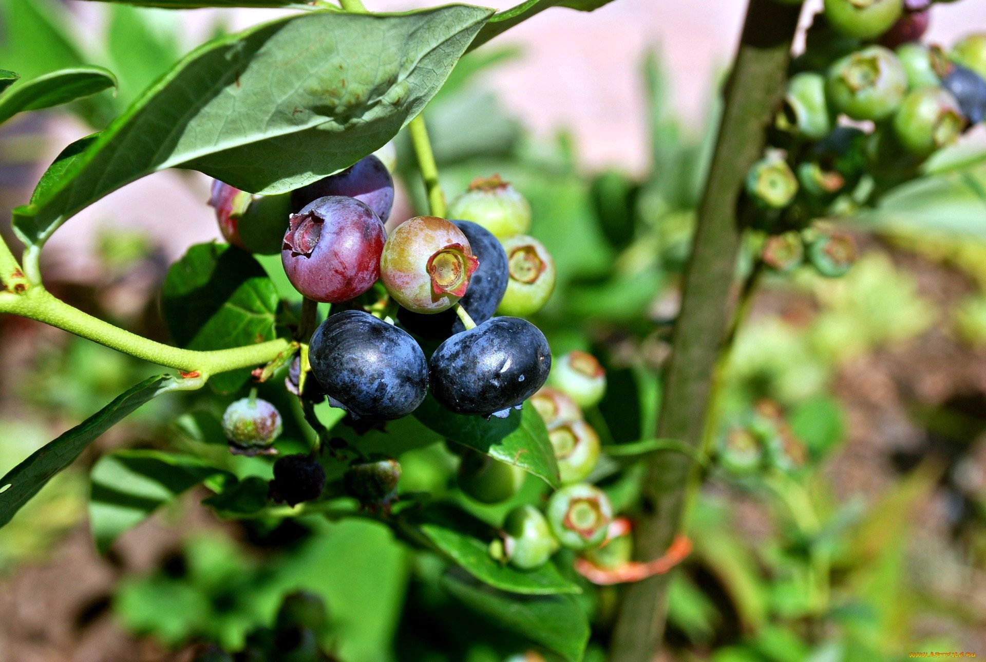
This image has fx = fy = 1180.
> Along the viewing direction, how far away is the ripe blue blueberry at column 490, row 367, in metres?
about 0.133 m
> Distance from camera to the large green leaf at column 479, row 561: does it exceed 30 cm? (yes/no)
no
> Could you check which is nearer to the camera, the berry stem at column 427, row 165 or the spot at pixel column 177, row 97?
the spot at pixel column 177, row 97
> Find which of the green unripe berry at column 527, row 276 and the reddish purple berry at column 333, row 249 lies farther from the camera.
the green unripe berry
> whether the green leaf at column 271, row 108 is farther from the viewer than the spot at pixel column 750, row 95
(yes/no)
no
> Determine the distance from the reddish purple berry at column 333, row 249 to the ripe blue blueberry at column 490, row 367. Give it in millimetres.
about 23 mm
